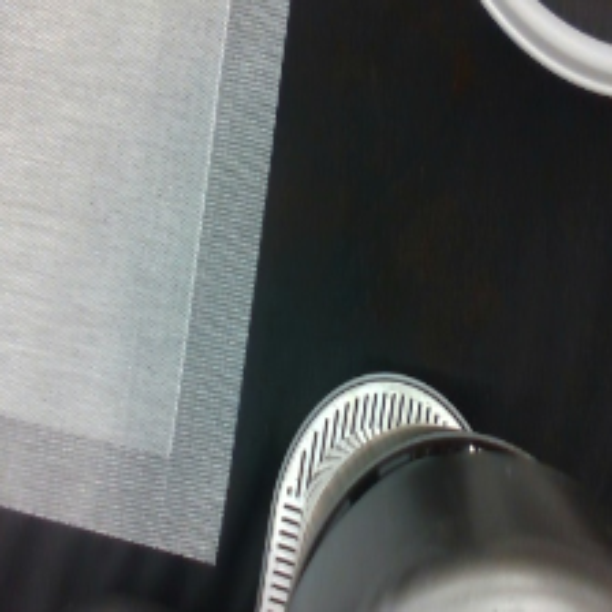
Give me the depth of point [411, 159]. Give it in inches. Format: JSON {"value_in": 18.3}
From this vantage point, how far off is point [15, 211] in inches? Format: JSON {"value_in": 18.6}
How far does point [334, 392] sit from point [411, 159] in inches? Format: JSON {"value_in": 4.8}
